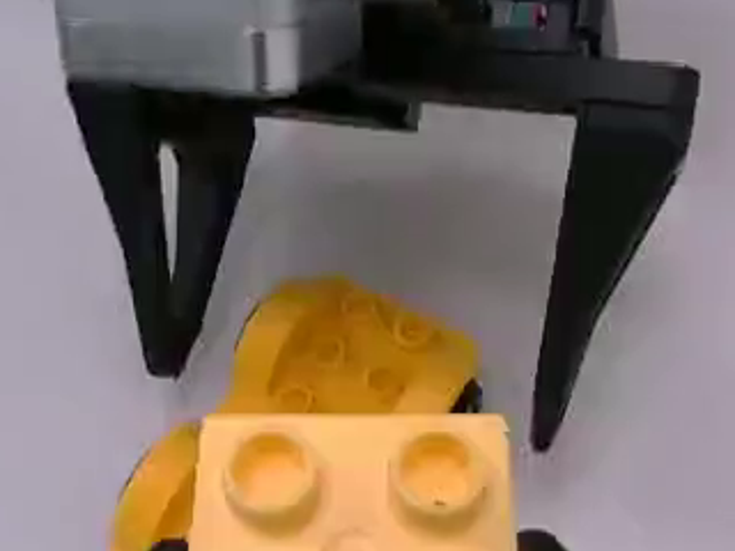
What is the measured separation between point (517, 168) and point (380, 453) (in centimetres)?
20.6

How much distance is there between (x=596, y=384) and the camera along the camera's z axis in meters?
0.25

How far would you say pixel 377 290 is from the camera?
0.27 meters

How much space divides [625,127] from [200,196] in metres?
0.12

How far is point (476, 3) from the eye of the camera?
17.8cm

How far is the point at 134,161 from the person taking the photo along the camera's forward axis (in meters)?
0.21

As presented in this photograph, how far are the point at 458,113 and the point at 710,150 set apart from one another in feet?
0.27

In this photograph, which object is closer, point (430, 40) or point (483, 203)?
point (430, 40)

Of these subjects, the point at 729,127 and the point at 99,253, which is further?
the point at 729,127

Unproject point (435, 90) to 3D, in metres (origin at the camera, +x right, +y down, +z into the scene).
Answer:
(0.014, -0.037, 0.182)

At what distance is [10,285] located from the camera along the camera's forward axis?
0.27 meters

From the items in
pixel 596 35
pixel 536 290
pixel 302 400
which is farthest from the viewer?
pixel 536 290

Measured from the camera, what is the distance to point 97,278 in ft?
0.89

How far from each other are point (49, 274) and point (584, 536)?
17.1 centimetres

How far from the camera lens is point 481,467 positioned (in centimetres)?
9.6

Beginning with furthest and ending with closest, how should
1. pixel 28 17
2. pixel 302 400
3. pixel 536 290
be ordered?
1. pixel 28 17
2. pixel 536 290
3. pixel 302 400

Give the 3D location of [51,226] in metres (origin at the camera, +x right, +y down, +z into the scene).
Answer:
(-0.100, -0.016, 0.284)

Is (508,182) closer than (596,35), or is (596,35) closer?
(596,35)

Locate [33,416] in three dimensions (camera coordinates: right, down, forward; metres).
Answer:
(-0.092, 0.039, 0.247)

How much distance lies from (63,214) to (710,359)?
7.88 inches

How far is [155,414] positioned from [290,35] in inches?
5.35

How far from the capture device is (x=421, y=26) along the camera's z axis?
18.3 centimetres

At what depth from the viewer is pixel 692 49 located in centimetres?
32.0
